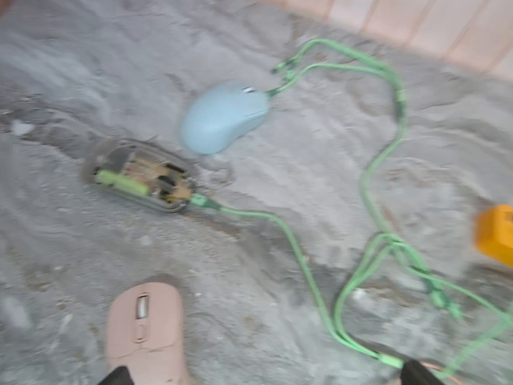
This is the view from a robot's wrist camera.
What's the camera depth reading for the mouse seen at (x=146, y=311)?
0.22 m
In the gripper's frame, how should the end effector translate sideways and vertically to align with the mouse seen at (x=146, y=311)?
Left 0.10 m and down 0.08 m
